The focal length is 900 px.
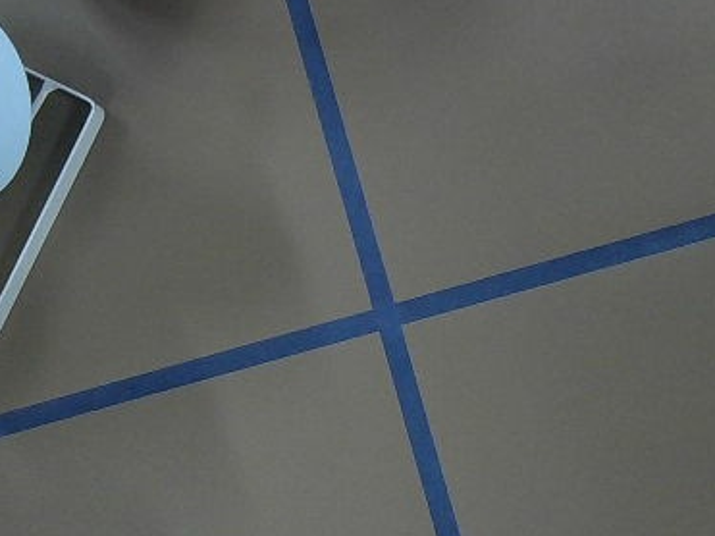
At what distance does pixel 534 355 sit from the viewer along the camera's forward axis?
1.301 ft

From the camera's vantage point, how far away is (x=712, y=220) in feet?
1.302

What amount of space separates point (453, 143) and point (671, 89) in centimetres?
9.9

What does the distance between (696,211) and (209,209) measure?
0.217m

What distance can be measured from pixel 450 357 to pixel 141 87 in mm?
187

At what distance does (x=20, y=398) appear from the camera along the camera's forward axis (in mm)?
405

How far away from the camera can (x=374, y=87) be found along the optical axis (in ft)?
1.337

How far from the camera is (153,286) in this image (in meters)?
0.406

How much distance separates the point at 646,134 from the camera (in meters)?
0.400

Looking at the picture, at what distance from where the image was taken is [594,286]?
0.397 meters

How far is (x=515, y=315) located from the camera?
15.67 inches

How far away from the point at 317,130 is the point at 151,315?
113 mm

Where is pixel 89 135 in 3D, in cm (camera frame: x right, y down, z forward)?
(-12.2, -6.0, 40.7)

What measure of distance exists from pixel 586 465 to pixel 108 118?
0.266m

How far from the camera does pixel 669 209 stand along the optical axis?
0.398 m

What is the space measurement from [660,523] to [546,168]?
162mm

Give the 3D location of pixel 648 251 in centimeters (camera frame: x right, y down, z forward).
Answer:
(12.8, -0.7, 39.7)

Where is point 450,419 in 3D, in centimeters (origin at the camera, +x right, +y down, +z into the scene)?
(4.1, 6.7, 39.6)
